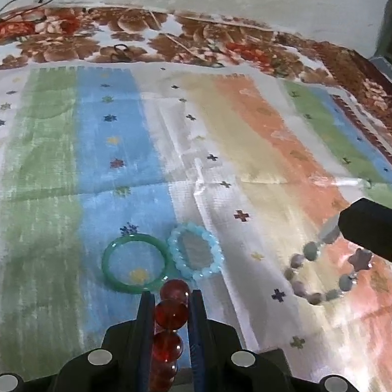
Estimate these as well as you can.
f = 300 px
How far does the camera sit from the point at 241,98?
65.0 centimeters

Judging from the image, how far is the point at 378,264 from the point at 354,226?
33.9 centimeters

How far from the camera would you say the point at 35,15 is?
69.2 centimeters

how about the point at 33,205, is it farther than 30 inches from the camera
no

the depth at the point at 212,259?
32.8 centimeters

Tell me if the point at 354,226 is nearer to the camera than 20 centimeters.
yes

